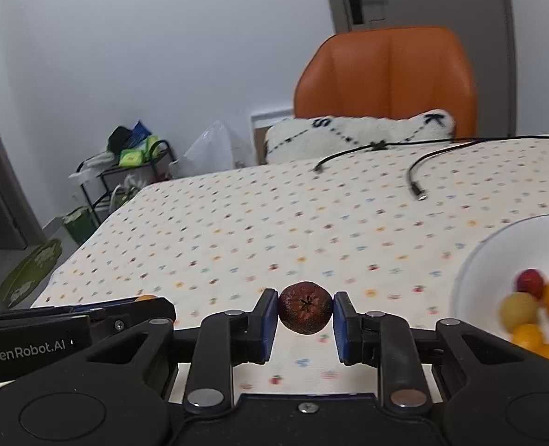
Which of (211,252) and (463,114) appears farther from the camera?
(463,114)

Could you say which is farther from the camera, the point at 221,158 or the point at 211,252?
the point at 221,158

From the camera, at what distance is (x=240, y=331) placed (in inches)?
3.88

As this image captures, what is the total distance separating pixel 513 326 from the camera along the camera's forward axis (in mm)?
164

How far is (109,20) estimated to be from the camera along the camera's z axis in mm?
1539

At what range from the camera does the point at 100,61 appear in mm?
1682

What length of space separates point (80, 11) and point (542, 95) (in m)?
2.438

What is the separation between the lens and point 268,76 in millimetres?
1592

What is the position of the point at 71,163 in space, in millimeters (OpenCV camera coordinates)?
(-1438, -402, 2117)

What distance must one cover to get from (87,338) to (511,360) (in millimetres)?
141

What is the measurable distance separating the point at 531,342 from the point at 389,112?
78.0 centimetres

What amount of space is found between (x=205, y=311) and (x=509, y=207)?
0.997 feet

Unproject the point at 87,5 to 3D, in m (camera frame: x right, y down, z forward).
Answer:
(-1.118, -1.231, 1.496)

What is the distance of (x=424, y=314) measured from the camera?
220 mm

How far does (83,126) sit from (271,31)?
1344 mm

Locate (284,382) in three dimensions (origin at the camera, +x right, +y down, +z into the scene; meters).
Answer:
(0.004, 0.102, 0.206)

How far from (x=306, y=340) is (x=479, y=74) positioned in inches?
65.45

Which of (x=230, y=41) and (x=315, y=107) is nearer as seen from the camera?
(x=315, y=107)

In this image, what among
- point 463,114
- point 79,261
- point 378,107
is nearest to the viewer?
point 79,261

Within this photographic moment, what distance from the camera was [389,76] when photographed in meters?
0.790

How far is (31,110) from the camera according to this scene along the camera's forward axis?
6.378 ft

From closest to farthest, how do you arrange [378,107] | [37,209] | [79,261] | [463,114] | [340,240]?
1. [340,240]
2. [79,261]
3. [463,114]
4. [378,107]
5. [37,209]

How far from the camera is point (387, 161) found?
43.9 cm
